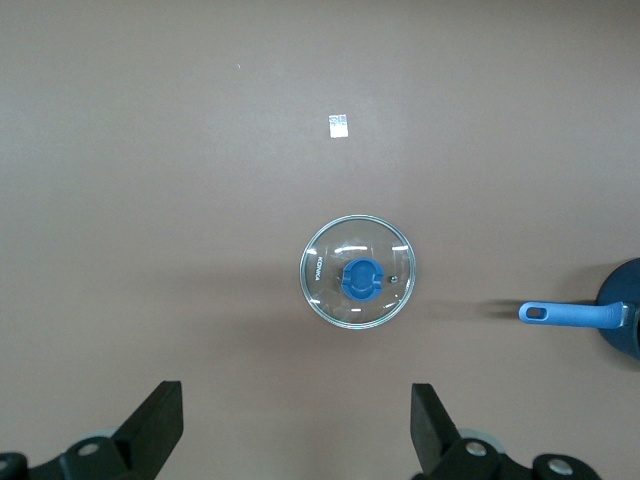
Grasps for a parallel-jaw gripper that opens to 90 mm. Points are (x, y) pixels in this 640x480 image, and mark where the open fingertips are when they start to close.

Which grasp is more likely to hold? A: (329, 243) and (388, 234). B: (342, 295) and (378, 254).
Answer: B

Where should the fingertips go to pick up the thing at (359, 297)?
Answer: [[336, 289], [384, 261]]

